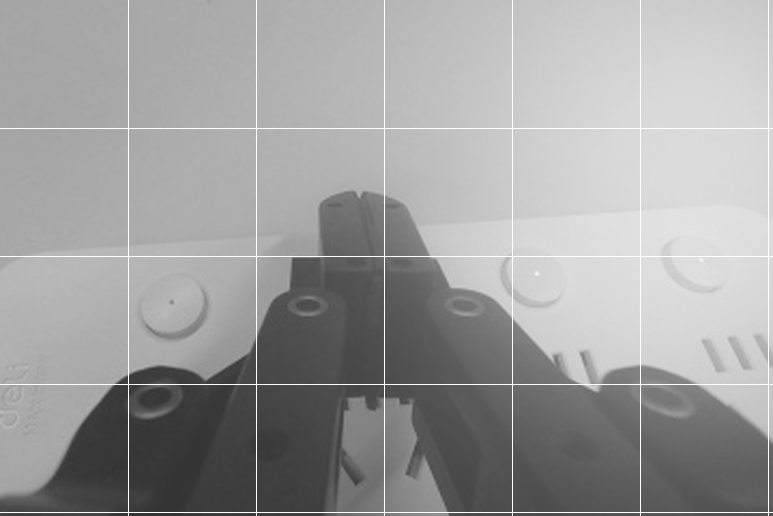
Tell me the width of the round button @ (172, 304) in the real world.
0.6 inches
